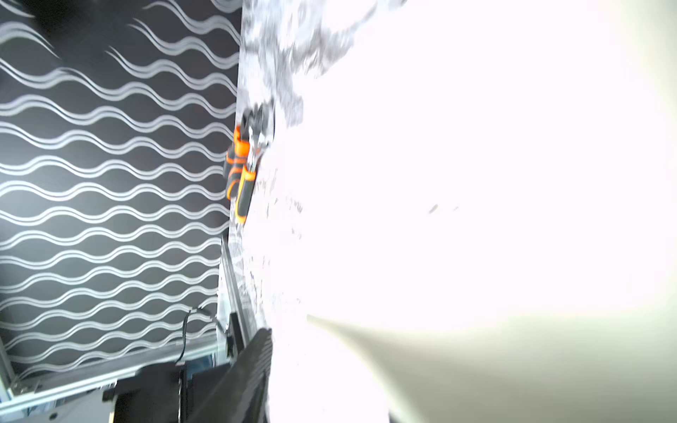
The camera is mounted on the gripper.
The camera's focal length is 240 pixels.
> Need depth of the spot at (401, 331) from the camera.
0.093 m
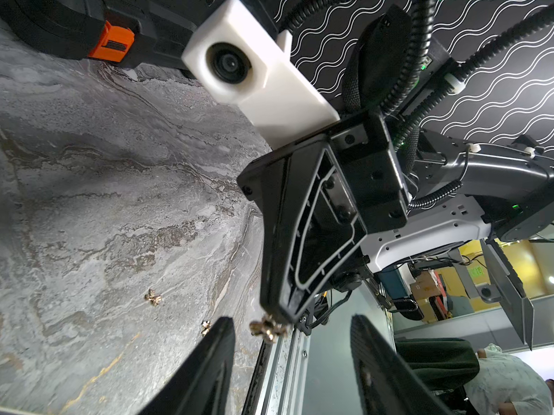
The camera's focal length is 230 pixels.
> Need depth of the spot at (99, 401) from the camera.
0.199 m
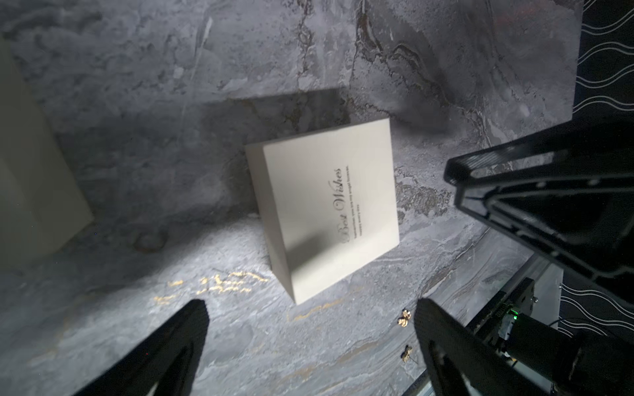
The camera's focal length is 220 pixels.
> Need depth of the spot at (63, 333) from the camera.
0.098 m
